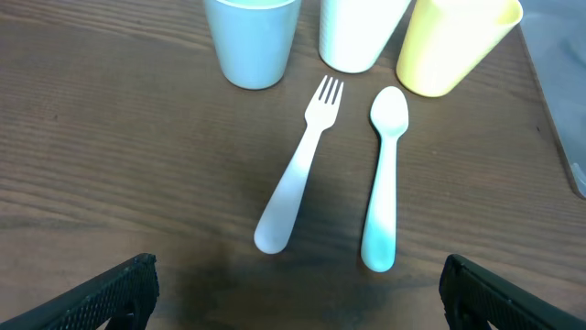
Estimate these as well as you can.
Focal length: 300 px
How far should you strafe to line up with the blue cup?
Options: left 1 inch | right 1 inch
left 1 inch
How far forward of the tool tip is the blue cup, along the tool axis?
Options: 8 inches | 4 inches | 3 inches | 6 inches
6 inches
How much should the claw move across and up or down to aim at the spoon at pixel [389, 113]?
Options: right 3 inches; up 0 inches | left 3 inches; up 0 inches
right 3 inches; up 0 inches
